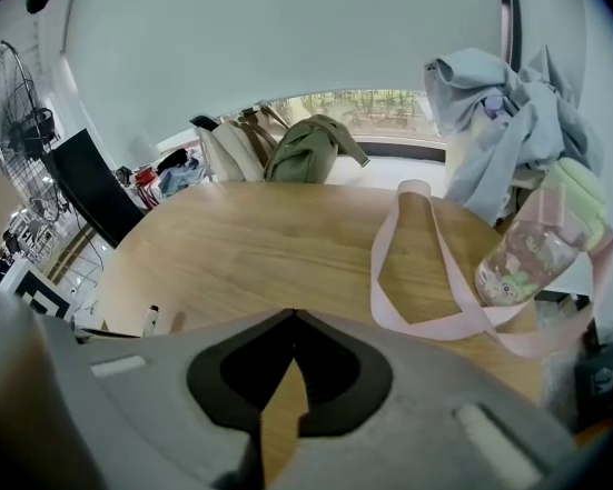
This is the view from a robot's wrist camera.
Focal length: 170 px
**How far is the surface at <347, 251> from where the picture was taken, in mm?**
247 millimeters

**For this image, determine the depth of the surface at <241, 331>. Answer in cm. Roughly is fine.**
8 centimeters

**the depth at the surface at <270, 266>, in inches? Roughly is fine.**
10 inches

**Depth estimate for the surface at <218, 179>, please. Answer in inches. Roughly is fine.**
20 inches

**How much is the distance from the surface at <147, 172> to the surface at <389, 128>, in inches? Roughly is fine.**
65 inches

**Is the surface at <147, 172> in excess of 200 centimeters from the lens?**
no

